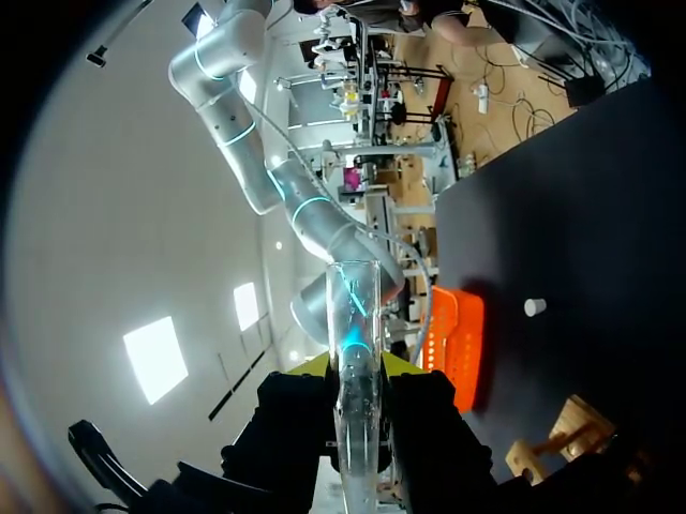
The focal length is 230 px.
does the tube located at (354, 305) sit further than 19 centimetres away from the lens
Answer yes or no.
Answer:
no
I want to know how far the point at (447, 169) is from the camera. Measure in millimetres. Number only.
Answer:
1806
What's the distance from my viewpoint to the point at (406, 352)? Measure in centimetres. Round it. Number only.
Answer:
472
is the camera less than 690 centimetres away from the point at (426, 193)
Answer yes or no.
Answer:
yes
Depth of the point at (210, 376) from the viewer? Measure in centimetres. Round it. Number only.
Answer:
189
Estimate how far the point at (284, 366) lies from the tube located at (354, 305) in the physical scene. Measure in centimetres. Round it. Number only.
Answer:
445
